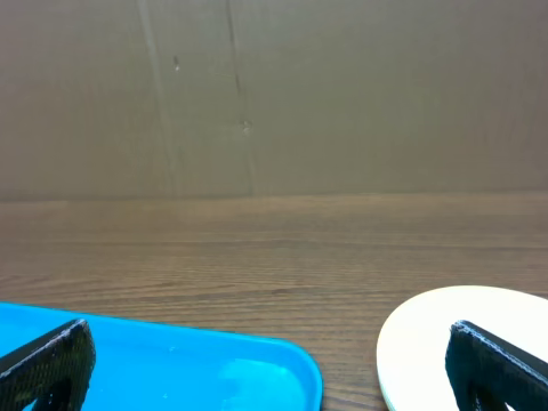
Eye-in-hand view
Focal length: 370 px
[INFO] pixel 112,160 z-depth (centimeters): 70
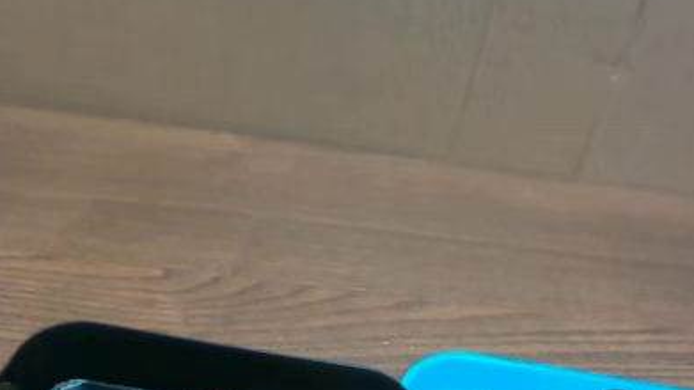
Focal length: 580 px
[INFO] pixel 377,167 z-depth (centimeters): 59
